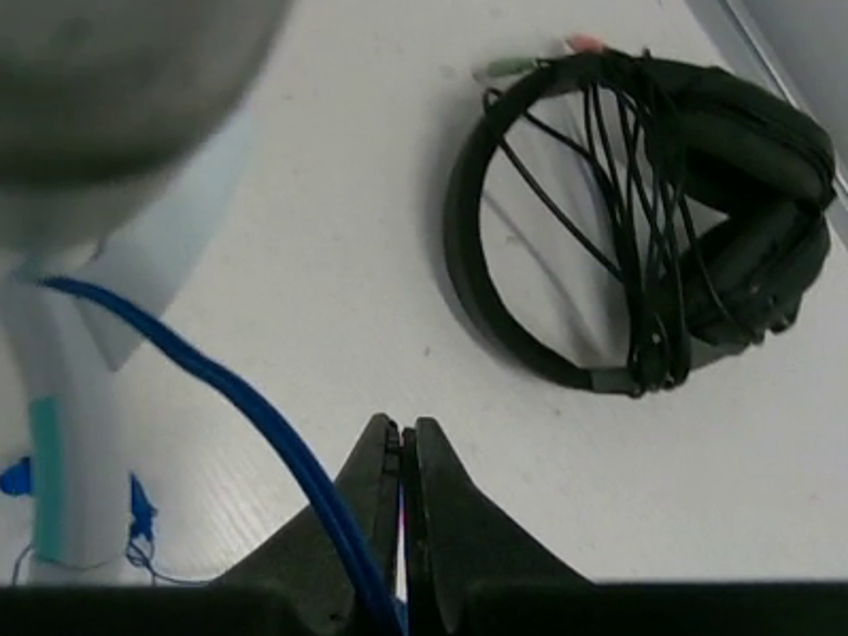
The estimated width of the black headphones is 17.2 centimetres.
